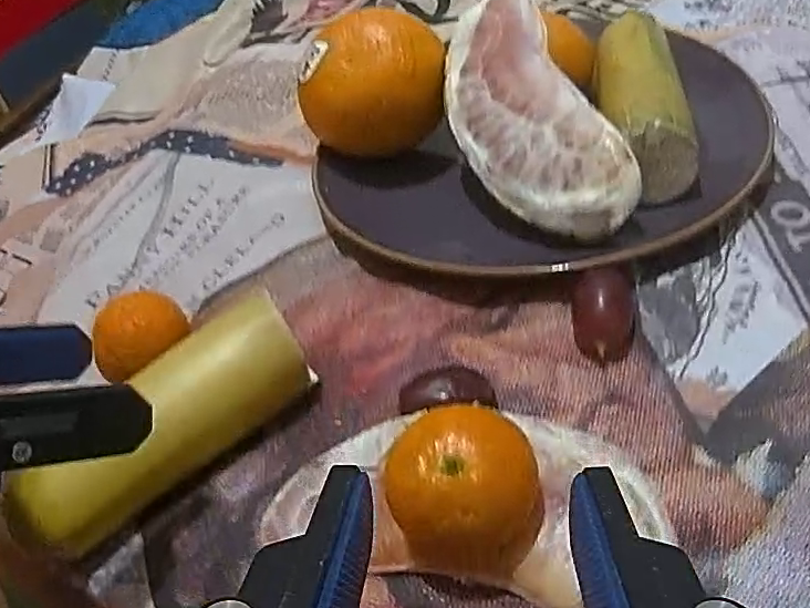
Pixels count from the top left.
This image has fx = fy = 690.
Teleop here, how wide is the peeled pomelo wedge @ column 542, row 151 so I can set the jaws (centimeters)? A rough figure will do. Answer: 5
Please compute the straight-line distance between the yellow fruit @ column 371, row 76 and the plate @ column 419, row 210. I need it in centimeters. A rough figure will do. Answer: 6
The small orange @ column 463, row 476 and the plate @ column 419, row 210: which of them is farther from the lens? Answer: plate
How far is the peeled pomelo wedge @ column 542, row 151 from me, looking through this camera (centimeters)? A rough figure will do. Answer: 23
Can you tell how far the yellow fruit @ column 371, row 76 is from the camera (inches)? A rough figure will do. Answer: 10
